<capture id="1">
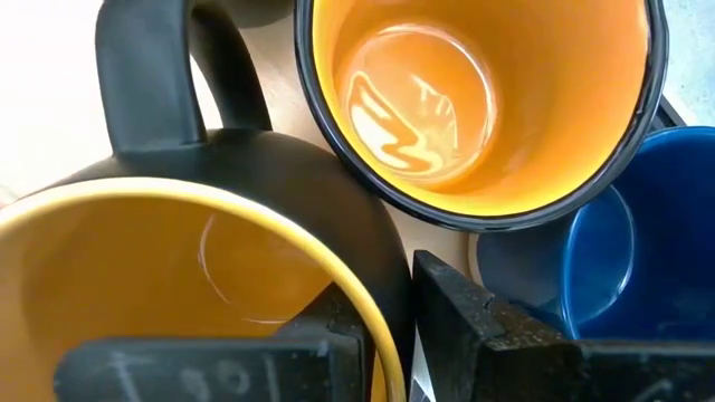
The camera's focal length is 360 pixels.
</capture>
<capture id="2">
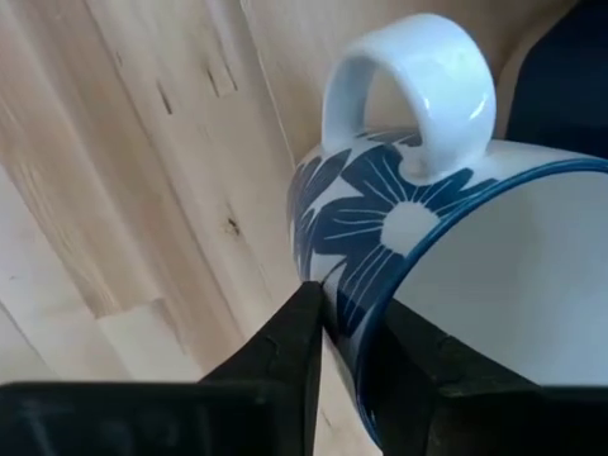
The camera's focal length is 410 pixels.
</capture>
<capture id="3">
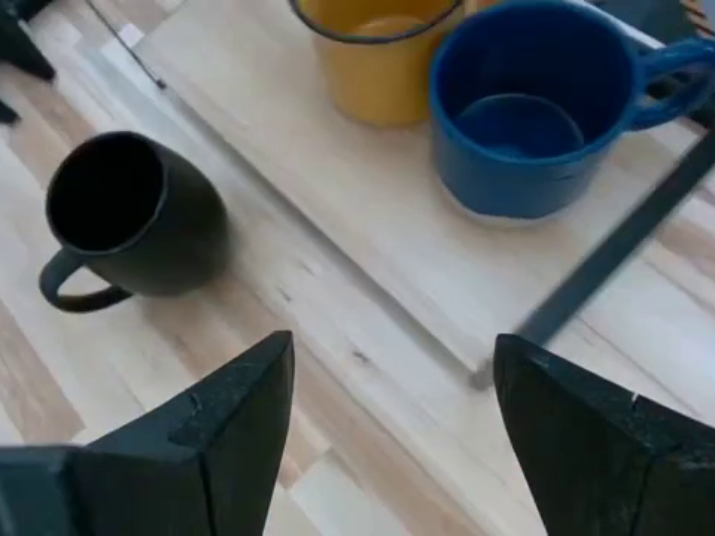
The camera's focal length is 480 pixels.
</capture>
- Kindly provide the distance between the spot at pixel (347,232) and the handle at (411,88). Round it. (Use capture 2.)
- Just about 4 centimeters.
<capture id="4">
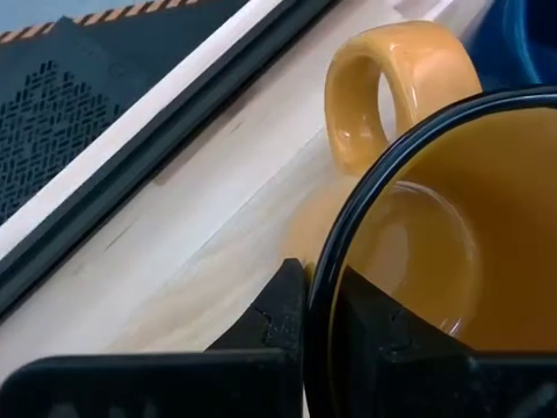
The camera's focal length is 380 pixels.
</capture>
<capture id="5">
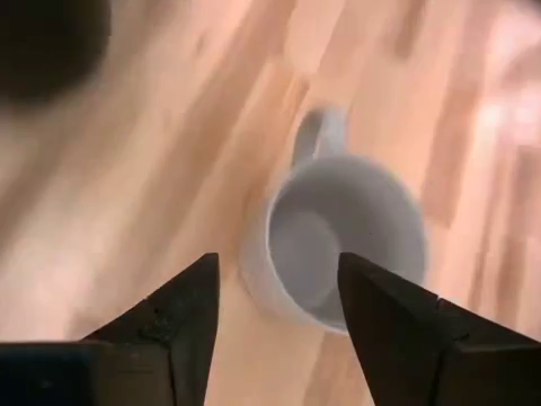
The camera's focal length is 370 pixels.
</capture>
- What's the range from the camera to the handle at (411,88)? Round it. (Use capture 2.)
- 9 centimeters.
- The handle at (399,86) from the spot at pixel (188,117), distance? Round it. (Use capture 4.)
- About 14 centimeters, straight-line.
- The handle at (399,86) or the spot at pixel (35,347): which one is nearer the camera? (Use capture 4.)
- The handle at (399,86) is closer.
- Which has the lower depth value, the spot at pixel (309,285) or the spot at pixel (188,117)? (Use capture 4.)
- The spot at pixel (309,285) is nearer.
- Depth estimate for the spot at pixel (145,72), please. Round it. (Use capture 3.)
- Approximately 48 centimeters.
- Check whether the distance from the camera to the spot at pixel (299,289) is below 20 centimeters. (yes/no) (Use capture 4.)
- yes
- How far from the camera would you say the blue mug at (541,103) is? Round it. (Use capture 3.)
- Approximately 32 centimeters.
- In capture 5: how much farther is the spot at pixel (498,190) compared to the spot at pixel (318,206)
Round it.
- Around 9 centimeters, I think.
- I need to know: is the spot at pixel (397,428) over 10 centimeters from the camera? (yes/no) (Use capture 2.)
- no
